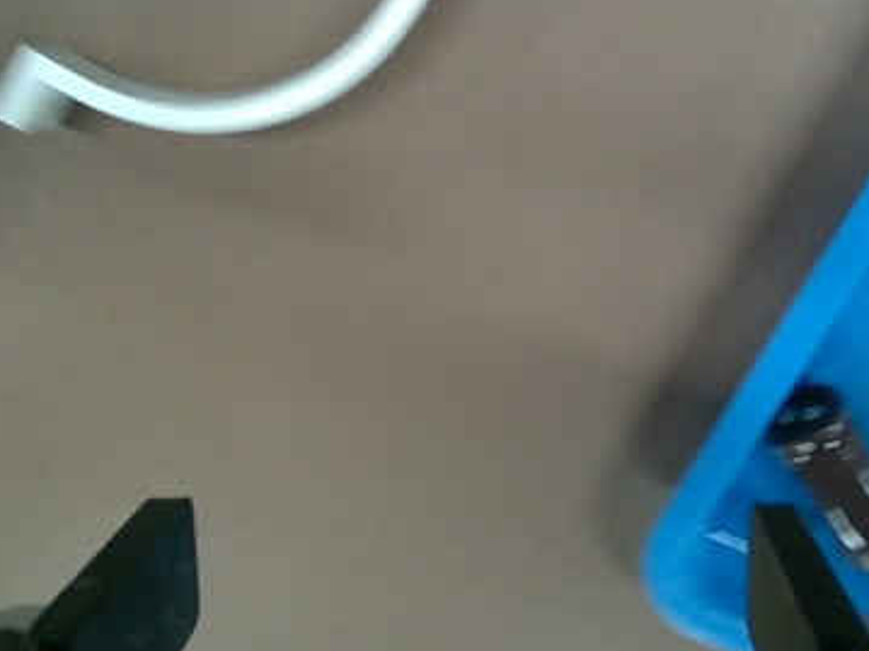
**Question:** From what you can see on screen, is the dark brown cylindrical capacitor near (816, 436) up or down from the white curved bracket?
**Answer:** Down.

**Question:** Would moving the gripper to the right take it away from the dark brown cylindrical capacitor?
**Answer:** No.

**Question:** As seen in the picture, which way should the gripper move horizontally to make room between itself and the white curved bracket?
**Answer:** Right.

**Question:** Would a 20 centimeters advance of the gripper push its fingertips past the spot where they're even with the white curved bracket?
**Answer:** Yes.

